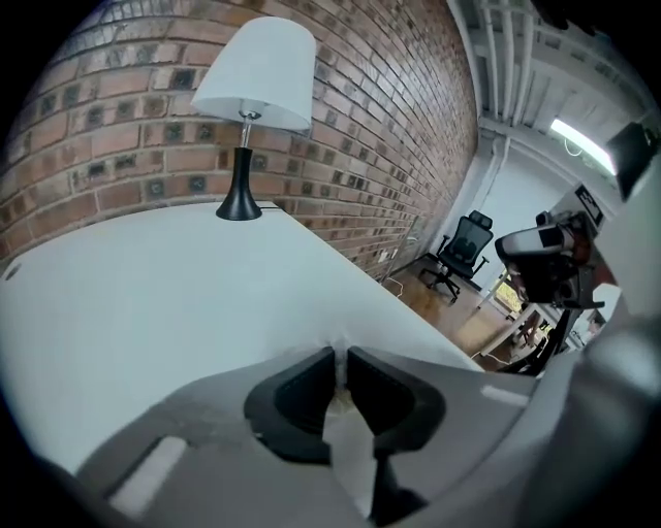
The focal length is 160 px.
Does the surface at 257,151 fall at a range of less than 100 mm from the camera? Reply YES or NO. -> NO
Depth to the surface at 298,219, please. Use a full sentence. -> The surface at 298,219 lies at roughly 53.4 cm from the camera.
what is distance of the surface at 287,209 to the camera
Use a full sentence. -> The depth of the surface at 287,209 is 48.1 cm.
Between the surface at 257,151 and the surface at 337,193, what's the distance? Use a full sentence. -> The segment joining the surface at 257,151 and the surface at 337,193 has a length of 33.1 cm.
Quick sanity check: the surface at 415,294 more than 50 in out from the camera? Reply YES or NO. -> YES
